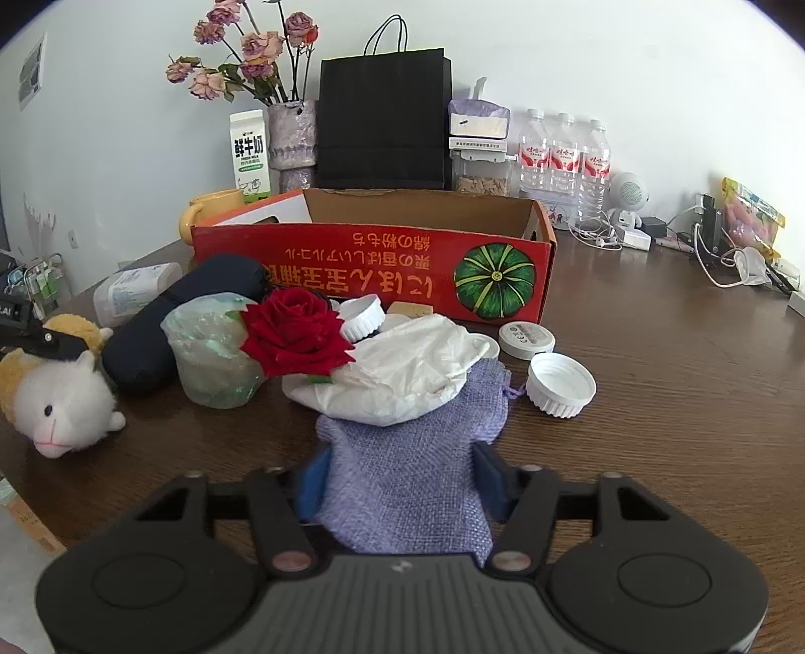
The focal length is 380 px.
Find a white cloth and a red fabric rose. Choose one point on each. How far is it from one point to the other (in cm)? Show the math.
White cloth: at (409, 369), depth ≈ 20.1 cm
Red fabric rose: at (295, 330), depth ≈ 17.6 cm
Gap in the image plane ≈ 5.9 cm
Depth gap = 20.1 - 17.6 = 2.5 cm
Straight-line distance = √(gap in the image plane² + depth gap²) = √(5.9² + 2.5²) = 6.4 cm
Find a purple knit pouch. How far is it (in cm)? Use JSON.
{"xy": [401, 491], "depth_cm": 15.1}
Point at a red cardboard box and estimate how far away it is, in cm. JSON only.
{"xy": [476, 257], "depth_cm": 25.4}
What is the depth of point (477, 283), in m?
0.266
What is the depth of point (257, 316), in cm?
18.3
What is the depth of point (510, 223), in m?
0.439
